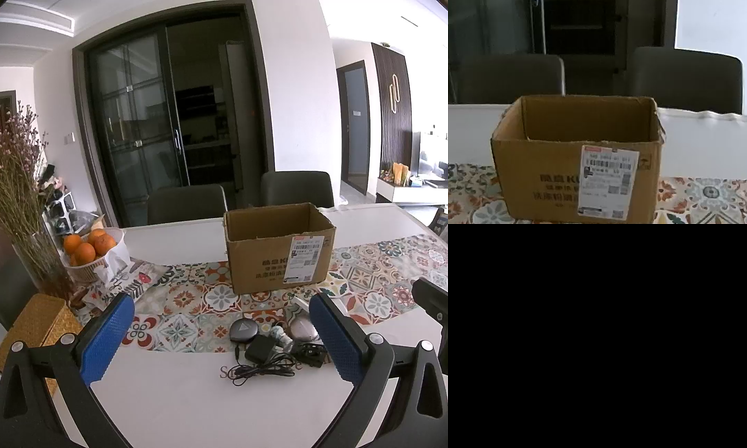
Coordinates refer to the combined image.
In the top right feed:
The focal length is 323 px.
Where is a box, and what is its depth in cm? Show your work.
Position in the image: (577, 156)
Endpoints: (492, 156), (660, 162)
Apparent size = sqrt((660 - 492)^2 + (162 - 156)^2) = 168 px
Physical size ≈ 23.4 cm
Depth = focal length * physical size / apparent size = 323 * 23.4 / 168 = 45.0 cm
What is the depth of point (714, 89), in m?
0.987
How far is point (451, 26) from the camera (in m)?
1.648
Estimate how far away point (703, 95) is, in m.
0.995
